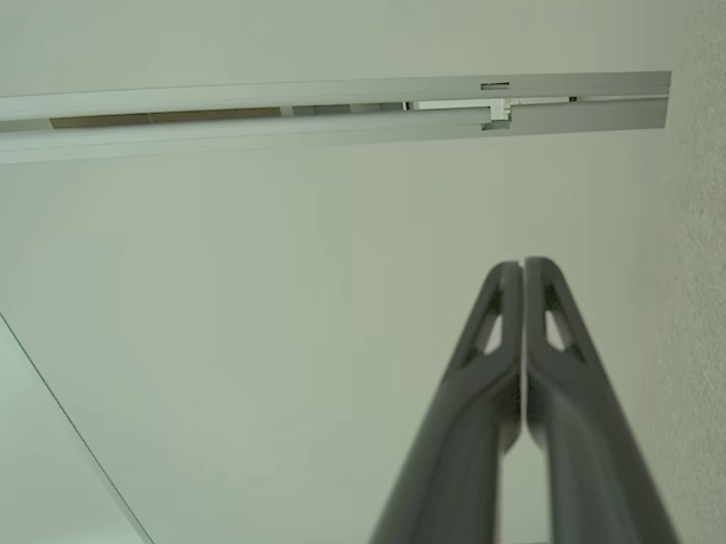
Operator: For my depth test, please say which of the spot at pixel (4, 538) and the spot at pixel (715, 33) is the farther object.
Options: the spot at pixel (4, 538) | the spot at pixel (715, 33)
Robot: the spot at pixel (4, 538)
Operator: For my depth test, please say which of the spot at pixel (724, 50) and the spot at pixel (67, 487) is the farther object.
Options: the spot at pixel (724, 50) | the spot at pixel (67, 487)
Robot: the spot at pixel (67, 487)
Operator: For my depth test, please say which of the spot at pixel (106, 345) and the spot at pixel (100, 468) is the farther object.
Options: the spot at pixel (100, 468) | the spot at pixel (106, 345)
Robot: the spot at pixel (100, 468)
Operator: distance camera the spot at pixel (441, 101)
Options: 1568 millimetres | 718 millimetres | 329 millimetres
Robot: 718 millimetres
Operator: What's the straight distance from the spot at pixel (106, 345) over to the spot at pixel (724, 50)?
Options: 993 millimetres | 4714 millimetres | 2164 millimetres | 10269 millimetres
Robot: 993 millimetres
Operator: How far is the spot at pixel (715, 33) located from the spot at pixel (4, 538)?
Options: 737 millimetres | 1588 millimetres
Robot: 1588 millimetres
